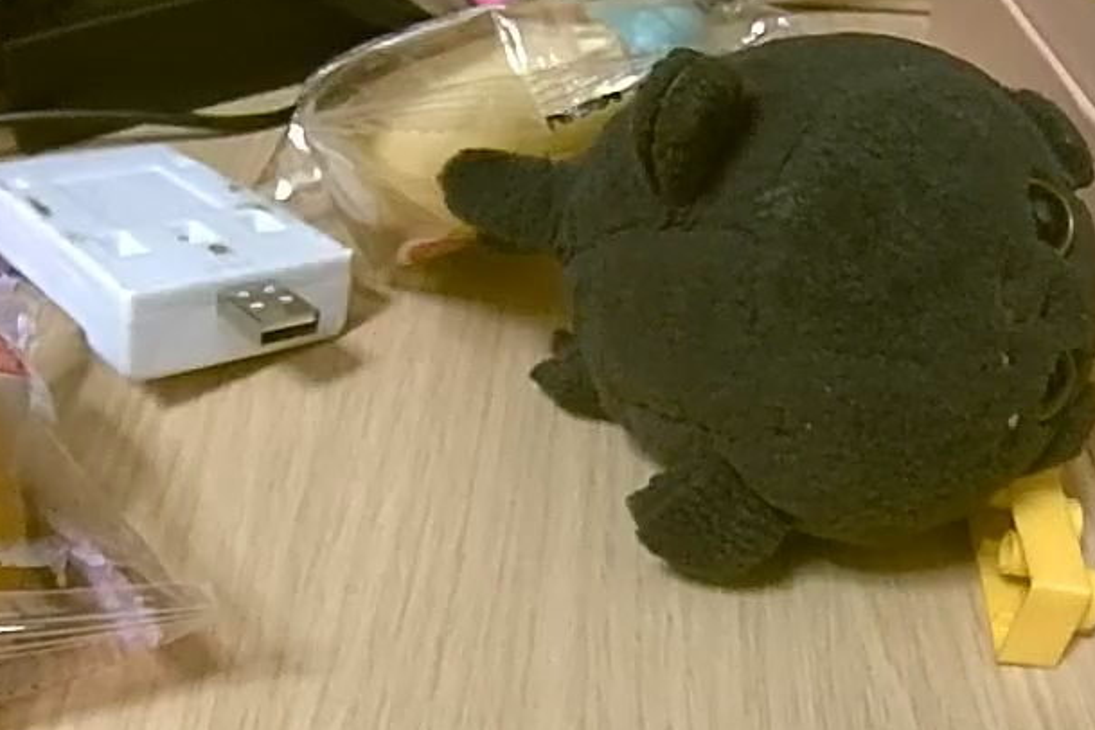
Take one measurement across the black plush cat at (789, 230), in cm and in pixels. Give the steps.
Physical span ≈ 7.1 cm
Endpoints: (706, 51), (932, 535)
Span in pixels = sqrt((932 - 706)^2 + (535 - 51)^2) = 534 px
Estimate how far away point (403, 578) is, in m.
0.195
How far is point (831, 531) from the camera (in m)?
0.181
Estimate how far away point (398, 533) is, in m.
0.203
